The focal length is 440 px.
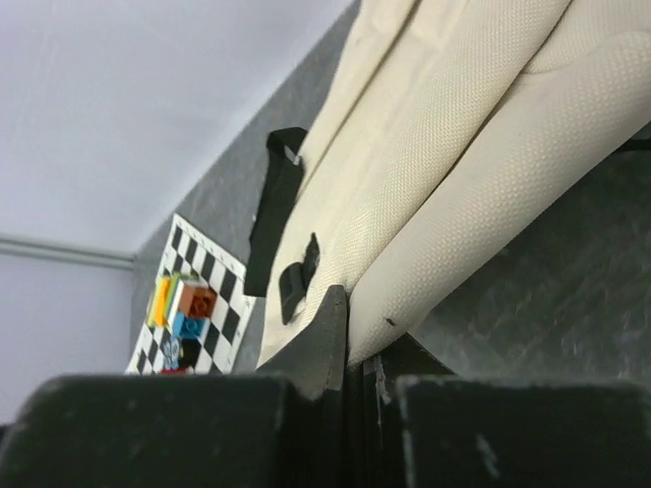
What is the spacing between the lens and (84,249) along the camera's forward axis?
0.922 m

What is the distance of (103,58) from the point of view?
53.4 cm

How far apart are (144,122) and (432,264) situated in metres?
0.622

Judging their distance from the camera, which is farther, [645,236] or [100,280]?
[100,280]

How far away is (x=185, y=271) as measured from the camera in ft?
2.250

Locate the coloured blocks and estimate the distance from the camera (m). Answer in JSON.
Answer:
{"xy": [184, 305], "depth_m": 0.586}

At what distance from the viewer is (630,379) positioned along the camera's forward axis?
0.678ft

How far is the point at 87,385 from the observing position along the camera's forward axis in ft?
0.117

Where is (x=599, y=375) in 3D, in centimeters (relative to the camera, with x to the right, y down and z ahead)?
(14.4, 6.9, 21.8)

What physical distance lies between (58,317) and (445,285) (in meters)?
0.934

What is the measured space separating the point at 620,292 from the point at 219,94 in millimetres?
530

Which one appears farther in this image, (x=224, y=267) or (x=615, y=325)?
(x=224, y=267)

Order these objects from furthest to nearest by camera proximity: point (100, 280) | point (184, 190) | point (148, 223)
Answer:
point (100, 280) → point (148, 223) → point (184, 190)

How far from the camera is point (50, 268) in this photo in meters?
0.887

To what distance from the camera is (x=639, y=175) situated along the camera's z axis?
220mm

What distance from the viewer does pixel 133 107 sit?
1.982 feet

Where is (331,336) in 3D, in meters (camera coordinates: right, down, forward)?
(0.001, 0.020, 0.098)

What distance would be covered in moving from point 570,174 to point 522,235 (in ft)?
0.622
